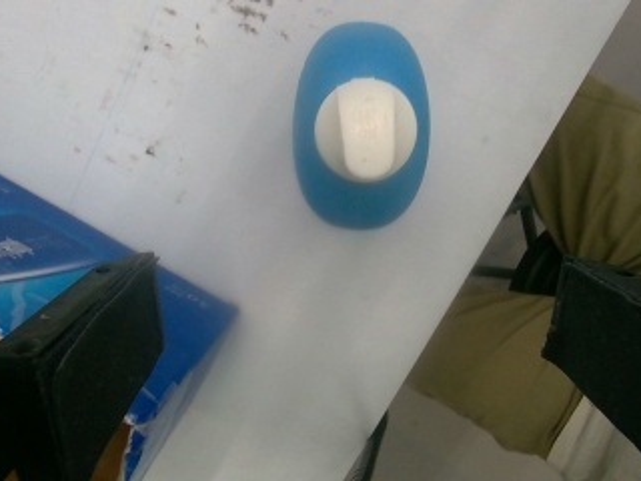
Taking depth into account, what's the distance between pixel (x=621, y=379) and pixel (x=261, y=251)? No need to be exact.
roughly 0.27 m
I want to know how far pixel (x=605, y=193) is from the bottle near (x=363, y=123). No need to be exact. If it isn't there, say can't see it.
I get 0.42 m.
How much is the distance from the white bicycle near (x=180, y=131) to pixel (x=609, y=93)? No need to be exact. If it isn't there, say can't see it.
can't see it
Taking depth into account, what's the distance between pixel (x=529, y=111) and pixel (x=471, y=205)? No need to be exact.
Roughly 0.08 m in a straight line.
